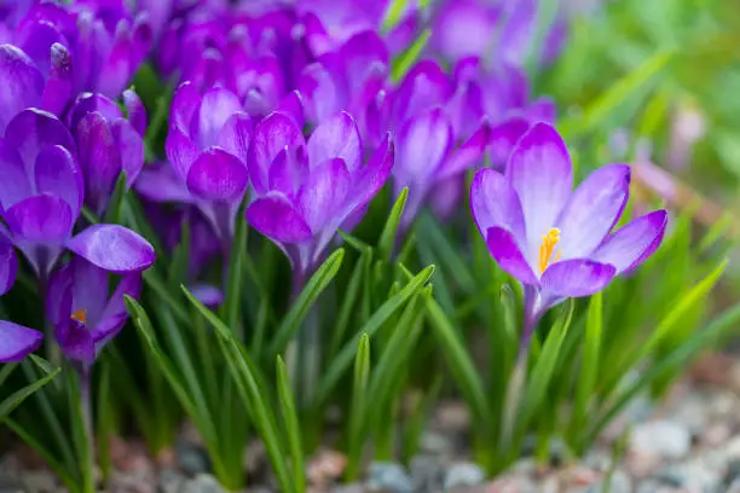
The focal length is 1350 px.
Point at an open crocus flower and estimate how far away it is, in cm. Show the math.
Pixel: (560, 222)
Opposite edges: (480, 172), (630, 268)
Span in pixels = sqrt((630 - 480)**2 + (268 - 172)**2) = 178 px
Real span ~ 4.6 cm
Depth = focal length * real span / span in pixels = 1350 * 4.6 / 178 = 34.9 cm
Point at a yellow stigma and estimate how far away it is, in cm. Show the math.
Pixel: (549, 248)
Opposite edges: (541, 273), (555, 227)
Span in pixels = sqrt((555 - 541)**2 + (273 - 227)**2) = 48 px
Real span ~ 1.2 cm
Depth = focal length * real span / span in pixels = 1350 * 1.2 / 48 = 33.8 cm
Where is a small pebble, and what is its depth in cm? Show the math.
Pixel: (662, 439)
Opposite edges: (631, 435), (691, 442)
Span in pixels = sqrt((691 - 631)**2 + (442 - 435)**2) = 60 px
Real span ~ 1.9 cm
Depth = focal length * real span / span in pixels = 1350 * 1.9 / 60 = 42.8 cm
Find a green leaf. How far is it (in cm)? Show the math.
Pixel: (589, 361)
Opposite edges: (578, 431), (599, 293)
Span in pixels = sqrt((599 - 578)**2 + (431 - 293)**2) = 140 px
Real span ~ 3.8 cm
Depth = focal length * real span / span in pixels = 1350 * 3.8 / 140 = 36.6 cm
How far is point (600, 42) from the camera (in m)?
0.559
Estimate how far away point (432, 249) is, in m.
0.408
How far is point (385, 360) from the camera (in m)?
0.362
